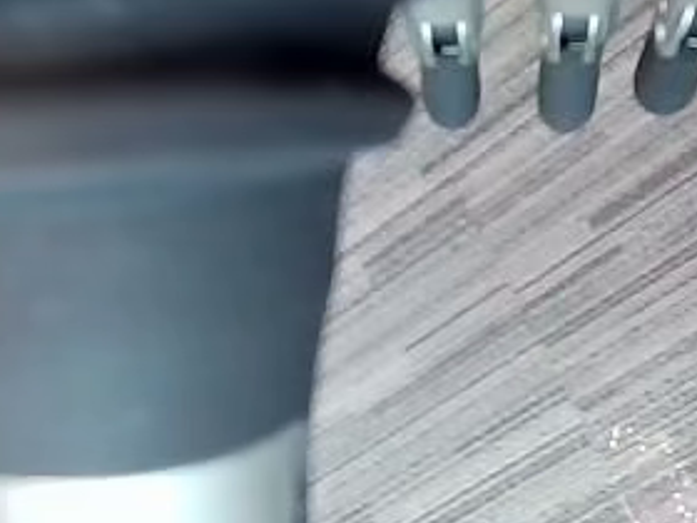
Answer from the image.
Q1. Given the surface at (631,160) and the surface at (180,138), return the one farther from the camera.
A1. The surface at (631,160) is deeper.

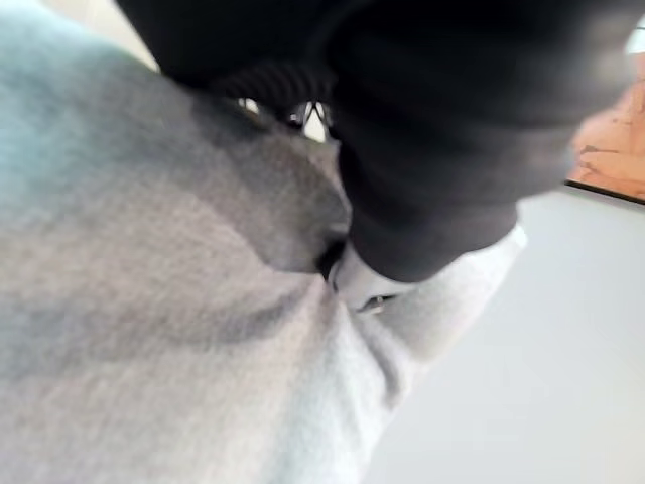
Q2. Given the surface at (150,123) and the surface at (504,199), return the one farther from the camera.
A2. The surface at (150,123) is deeper.

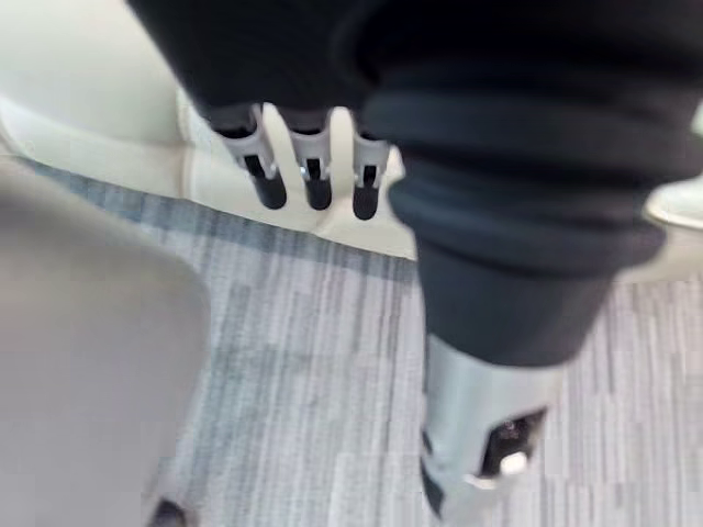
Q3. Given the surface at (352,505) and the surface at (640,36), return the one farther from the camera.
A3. The surface at (352,505) is deeper.

